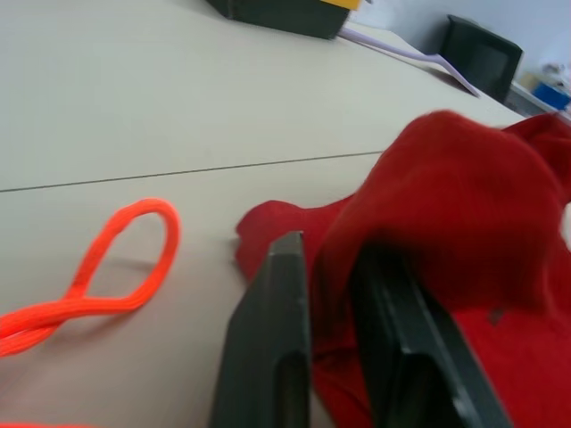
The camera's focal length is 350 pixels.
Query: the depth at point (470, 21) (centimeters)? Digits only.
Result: 83.4
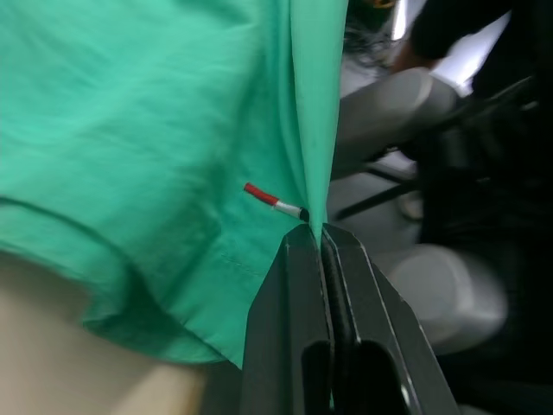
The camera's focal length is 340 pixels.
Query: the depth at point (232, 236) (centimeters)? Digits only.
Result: 11.4
